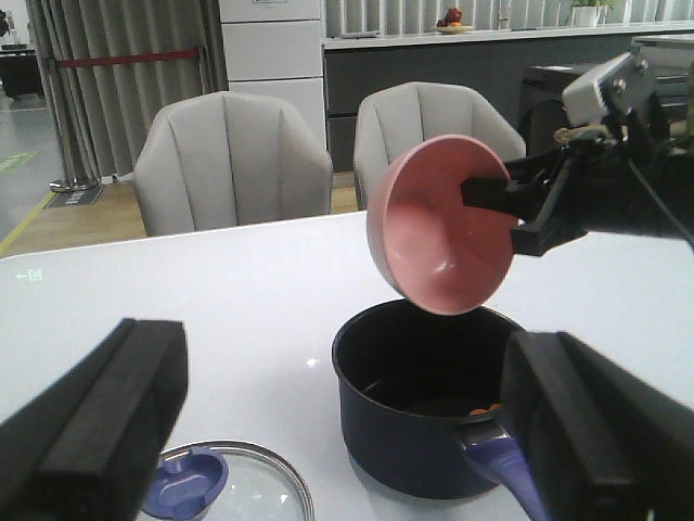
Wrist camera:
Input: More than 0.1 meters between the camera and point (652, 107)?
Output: yes
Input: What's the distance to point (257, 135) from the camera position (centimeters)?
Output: 130.3 centimeters
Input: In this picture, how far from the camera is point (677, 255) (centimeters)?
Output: 77.8 centimeters
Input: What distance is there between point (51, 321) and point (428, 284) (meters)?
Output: 0.497 meters
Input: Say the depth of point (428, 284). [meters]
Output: 0.411 meters
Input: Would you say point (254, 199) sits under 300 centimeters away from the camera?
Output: yes
